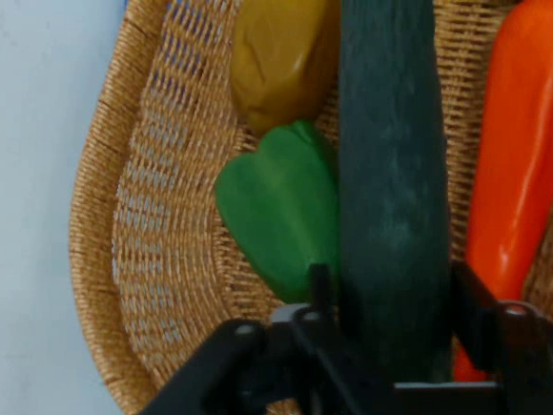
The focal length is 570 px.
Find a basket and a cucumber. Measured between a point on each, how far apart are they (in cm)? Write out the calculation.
Basket: pixel (160, 274), depth ≈ 33.3 cm
Cucumber: pixel (394, 193), depth ≈ 16.9 cm
Offset in the image plane ≈ 11.3 cm
Depth offset = 33.3 − 16.9 = 16.4 cm
Total distance = √(offset in the image plane² + depth offset²) = √(11.3² + 16.4²) = 19.9 cm
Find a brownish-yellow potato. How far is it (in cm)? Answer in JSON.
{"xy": [286, 47], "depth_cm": 28.4}
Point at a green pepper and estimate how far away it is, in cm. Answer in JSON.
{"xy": [277, 191], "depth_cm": 26.0}
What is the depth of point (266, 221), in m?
0.26
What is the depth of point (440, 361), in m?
0.17
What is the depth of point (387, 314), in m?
0.17
